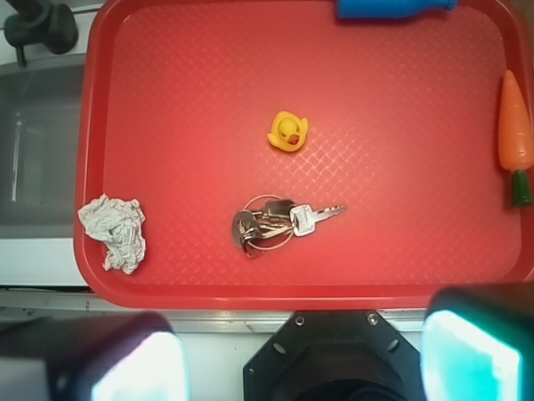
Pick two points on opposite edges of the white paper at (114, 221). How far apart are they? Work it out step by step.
Real span ~ 6.5 cm
Edge pixels: (100, 196), (138, 265)
Apparent span = sqrt((138 - 100)**2 + (265 - 196)**2) = 79 px
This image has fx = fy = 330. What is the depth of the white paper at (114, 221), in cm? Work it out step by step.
Distance from the camera = focal length * real span / apparent span = 330 * 6.5 / 79 = 27.2 cm
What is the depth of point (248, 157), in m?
0.293
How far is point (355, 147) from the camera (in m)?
0.295
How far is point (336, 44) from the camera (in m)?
0.302
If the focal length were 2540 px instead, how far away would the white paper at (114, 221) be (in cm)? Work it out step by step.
Distance from the camera = focal length * real span / apparent span = 2540 * 6.5 / 79 = 209.0 cm
